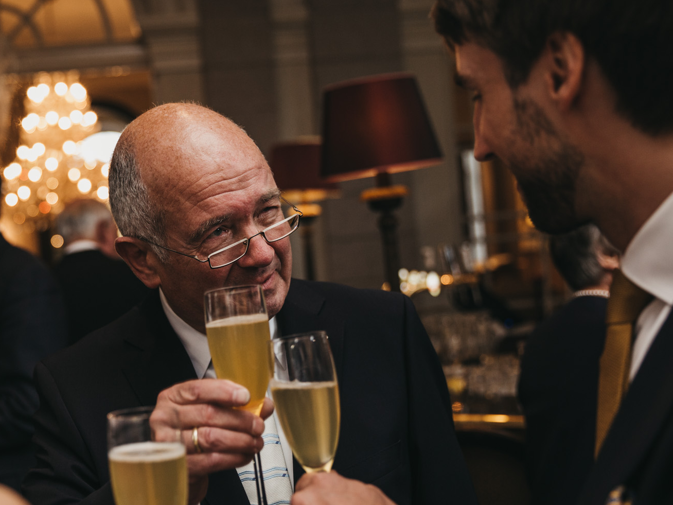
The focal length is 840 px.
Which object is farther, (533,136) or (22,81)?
(22,81)

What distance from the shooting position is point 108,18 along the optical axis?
793 centimetres

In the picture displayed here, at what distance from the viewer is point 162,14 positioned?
7.49m

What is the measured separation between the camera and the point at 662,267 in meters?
1.07

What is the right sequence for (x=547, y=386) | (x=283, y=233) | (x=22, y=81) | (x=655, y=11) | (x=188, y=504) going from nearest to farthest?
(x=655, y=11), (x=188, y=504), (x=283, y=233), (x=547, y=386), (x=22, y=81)

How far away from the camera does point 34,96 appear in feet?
24.6

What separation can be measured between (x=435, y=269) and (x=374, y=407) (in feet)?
9.36

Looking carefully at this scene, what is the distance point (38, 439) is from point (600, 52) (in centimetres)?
129

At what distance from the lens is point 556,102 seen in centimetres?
113

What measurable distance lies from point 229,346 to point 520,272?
774cm

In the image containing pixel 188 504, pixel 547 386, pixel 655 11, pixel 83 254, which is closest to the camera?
pixel 655 11

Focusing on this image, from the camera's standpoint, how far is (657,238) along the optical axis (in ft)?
3.49

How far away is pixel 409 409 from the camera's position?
1.73m

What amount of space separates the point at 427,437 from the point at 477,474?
96 centimetres

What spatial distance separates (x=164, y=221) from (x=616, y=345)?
3.18ft

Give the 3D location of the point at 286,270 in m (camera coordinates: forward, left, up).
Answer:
(1.78, 0.11, -0.04)

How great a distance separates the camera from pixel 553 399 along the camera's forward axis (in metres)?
2.48

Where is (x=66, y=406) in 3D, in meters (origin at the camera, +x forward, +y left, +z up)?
(1.65, 0.54, -0.31)

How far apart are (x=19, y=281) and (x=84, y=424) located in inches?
43.9

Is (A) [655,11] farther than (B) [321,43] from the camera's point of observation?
No

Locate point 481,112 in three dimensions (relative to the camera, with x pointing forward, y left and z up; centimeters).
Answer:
(127, -21, 20)

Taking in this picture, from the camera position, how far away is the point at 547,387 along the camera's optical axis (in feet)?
8.30
